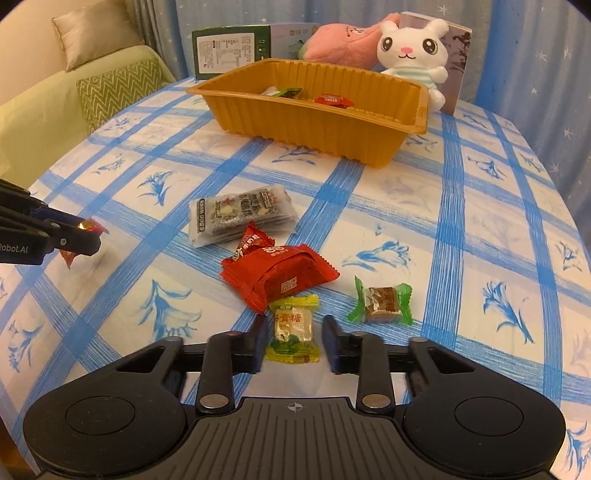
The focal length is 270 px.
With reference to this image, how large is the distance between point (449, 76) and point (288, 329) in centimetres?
50.7

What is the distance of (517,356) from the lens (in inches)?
5.77

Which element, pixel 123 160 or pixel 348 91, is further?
pixel 348 91

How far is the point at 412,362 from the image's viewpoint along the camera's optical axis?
7.8 cm

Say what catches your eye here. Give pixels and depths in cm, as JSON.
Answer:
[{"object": "pink plush", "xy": [344, 44], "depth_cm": 41.6}, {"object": "yellow-wrapped candy", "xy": [294, 329], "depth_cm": 15.9}, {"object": "grey packet", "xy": [240, 216], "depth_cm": 20.5}, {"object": "zigzag cushion", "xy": [118, 89], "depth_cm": 84.6}, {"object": "orange tray", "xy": [314, 107], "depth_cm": 22.8}, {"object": "white plush rabbit", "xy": [410, 59], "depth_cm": 32.6}]

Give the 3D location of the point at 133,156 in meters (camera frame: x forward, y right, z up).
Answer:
(0.310, -0.216, 0.133)

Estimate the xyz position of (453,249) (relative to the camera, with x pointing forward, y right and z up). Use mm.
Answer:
(213, 139, 6)

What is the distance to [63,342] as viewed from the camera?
15.2 centimetres

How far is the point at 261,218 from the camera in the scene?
0.209 metres

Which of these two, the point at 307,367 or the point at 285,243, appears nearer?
the point at 307,367

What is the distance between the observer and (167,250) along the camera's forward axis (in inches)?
8.31

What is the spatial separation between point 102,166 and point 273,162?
24.4 centimetres

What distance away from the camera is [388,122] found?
21.3 cm

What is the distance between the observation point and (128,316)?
17.2cm

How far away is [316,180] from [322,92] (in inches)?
8.68

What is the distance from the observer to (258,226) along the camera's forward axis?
21.1cm

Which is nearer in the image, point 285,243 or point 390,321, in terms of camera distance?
point 390,321

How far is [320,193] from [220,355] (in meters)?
0.203
